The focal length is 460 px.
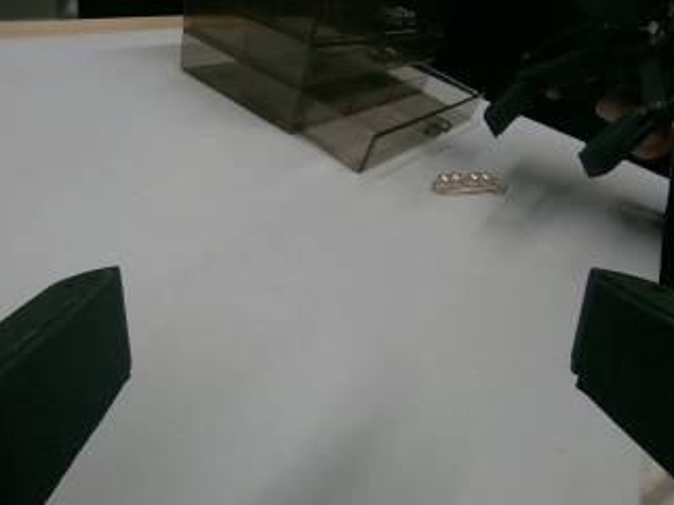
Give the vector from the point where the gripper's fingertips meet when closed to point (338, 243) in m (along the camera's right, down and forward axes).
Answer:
(-0.002, -0.013, 0.153)

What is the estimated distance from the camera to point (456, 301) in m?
0.257

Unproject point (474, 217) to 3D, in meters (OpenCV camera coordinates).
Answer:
(0.099, -0.025, 0.337)

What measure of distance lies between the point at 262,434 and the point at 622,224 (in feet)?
1.201

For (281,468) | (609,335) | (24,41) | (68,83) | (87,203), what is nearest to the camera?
(609,335)

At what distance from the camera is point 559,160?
1.548 feet

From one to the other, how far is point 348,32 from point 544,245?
21.2 cm

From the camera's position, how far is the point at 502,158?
0.434m

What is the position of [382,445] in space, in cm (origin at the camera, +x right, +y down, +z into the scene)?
(1.7, 7.4, 17.7)

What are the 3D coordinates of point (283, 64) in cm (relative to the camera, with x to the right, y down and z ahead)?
(-4.0, -13.8, 33.3)

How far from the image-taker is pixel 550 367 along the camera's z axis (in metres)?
0.239

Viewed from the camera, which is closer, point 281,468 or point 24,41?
point 281,468

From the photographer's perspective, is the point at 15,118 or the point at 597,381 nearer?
the point at 597,381

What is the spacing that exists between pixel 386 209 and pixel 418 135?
0.107 meters

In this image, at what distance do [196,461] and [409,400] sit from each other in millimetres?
91

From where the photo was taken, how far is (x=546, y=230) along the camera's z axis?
0.352 metres

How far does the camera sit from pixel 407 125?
13.96 inches

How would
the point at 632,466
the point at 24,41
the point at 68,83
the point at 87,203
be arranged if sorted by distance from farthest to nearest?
the point at 24,41 → the point at 68,83 → the point at 87,203 → the point at 632,466

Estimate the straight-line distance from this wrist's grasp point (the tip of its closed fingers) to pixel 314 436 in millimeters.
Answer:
86

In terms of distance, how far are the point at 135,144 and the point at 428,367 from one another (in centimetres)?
22.2

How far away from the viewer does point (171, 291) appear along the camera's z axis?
0.204 metres

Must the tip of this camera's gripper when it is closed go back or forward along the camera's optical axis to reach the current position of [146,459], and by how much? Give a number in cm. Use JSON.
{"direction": "forward", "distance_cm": 3.4}

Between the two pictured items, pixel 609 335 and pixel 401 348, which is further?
pixel 401 348

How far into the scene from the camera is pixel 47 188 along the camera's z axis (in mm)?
231

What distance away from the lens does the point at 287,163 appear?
0.321 metres

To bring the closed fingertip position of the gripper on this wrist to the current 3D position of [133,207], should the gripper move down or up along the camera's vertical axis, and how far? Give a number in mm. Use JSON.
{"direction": "up", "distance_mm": 32}

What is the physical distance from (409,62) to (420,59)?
21 mm
